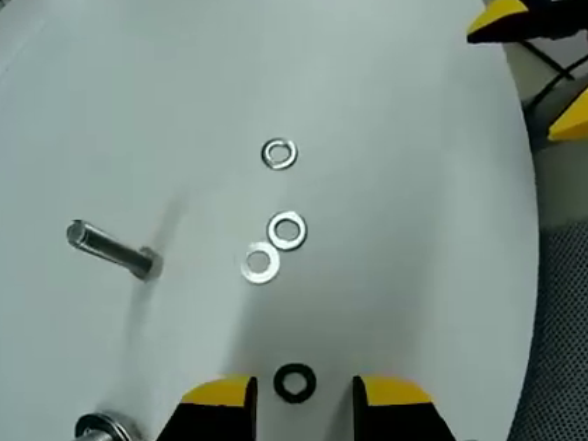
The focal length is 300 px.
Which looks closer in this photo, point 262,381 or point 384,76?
point 262,381

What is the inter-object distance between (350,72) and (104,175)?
0.562ft

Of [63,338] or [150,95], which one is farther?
[150,95]

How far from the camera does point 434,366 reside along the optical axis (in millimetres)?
125

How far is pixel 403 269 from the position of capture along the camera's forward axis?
14.0 centimetres

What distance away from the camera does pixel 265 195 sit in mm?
150

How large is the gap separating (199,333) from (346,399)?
0.252 feet

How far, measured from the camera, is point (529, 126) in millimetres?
180

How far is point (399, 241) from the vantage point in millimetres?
145

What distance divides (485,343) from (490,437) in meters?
0.06

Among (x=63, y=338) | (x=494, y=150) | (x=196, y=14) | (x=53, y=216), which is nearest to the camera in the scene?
(x=63, y=338)

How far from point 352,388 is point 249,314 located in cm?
6.0

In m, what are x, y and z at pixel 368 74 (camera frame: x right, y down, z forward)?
(0.050, -0.101, 0.181)

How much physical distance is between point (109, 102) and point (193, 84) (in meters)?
0.07

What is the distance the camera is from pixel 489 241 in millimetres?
147

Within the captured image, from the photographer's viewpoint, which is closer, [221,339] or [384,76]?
[221,339]

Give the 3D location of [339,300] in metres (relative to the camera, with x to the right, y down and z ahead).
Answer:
(0.022, 0.037, 0.135)

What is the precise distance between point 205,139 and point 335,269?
0.334 ft

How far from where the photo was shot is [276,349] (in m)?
0.13

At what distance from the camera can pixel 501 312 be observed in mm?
134

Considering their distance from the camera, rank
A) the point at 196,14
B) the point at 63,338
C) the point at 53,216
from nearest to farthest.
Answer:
the point at 63,338 → the point at 53,216 → the point at 196,14

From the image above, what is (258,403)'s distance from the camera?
0.12 m

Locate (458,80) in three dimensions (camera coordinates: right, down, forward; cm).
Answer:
(12.7, -11.3, 18.8)
